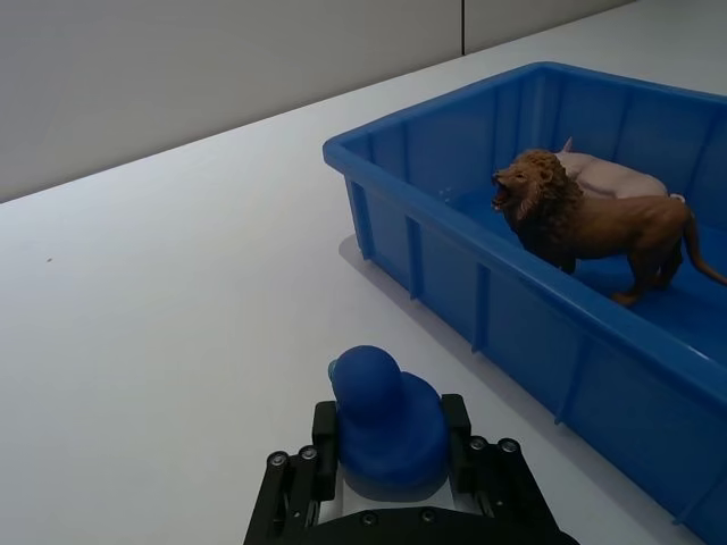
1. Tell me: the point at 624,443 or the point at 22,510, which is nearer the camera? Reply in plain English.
The point at 624,443 is in front.
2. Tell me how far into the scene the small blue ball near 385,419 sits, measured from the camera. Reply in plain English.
Somewhere near 15.8 cm.
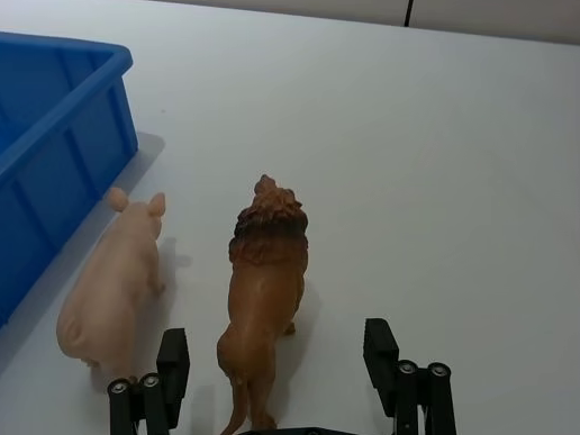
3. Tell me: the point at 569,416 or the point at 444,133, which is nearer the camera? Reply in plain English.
The point at 569,416 is in front.
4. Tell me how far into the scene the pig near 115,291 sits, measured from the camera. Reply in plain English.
Somewhere near 17.6 cm.
